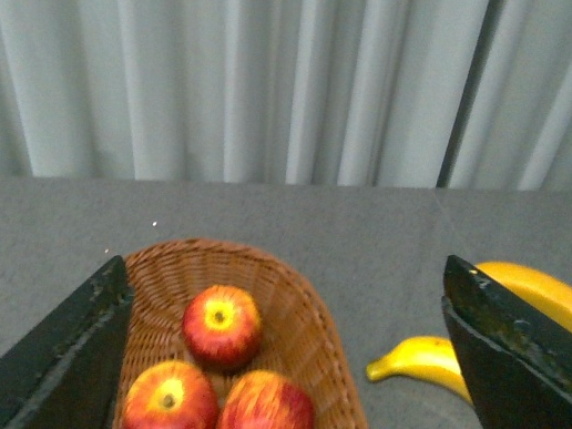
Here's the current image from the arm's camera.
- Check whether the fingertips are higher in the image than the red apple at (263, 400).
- yes
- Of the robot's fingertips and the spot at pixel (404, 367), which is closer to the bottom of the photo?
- the spot at pixel (404, 367)
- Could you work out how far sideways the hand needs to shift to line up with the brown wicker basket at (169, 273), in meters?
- 0.079 m to the left
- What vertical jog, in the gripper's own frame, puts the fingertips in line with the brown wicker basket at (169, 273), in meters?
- 0.252 m down
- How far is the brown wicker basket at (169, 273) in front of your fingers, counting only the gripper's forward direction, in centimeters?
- 26.5 cm
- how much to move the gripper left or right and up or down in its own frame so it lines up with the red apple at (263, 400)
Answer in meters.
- 0.009 m to the right, 0.221 m down
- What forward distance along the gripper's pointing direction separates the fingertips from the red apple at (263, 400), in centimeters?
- 10.6 cm
